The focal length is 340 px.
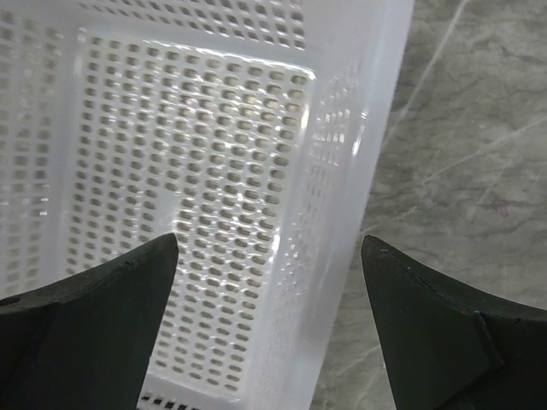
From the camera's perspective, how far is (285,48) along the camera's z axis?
22.2cm

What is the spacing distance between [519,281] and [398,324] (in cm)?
17.8

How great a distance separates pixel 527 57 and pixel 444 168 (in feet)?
0.268

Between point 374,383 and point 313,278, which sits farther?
point 374,383

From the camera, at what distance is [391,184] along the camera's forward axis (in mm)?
230

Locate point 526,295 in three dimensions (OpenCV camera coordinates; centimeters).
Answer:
(16.9, 6.4, 22.8)

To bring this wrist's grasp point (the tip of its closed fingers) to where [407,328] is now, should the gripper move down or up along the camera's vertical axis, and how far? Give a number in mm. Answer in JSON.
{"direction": "down", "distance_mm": 18}

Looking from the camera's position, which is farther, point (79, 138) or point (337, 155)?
point (79, 138)

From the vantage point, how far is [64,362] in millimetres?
74

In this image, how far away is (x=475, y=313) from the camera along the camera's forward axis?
6.7 cm

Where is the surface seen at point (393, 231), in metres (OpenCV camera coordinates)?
(0.080, 0.020, 0.235)

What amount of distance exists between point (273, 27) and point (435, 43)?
104mm

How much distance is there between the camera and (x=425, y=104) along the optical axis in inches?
8.60

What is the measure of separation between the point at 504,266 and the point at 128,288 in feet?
0.775

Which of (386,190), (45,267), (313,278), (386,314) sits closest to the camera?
(386,314)

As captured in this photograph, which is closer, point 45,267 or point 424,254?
point 424,254

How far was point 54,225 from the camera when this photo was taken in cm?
28.6

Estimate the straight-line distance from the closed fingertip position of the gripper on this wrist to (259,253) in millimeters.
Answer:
107

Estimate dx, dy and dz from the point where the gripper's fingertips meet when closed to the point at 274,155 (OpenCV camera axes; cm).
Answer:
(0.2, -5.3, 9.2)

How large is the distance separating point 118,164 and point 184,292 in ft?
0.384

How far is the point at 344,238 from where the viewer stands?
139 millimetres

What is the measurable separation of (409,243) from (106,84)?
260 millimetres

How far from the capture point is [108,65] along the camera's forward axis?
0.849 feet

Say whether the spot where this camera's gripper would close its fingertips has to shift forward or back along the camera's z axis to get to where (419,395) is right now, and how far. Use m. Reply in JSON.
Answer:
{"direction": "back", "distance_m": 0.060}

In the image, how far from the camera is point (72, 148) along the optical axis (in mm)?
276

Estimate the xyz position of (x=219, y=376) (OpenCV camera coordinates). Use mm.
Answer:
(-51, 145, 279)

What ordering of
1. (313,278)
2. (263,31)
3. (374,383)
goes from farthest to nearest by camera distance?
1. (374,383)
2. (263,31)
3. (313,278)
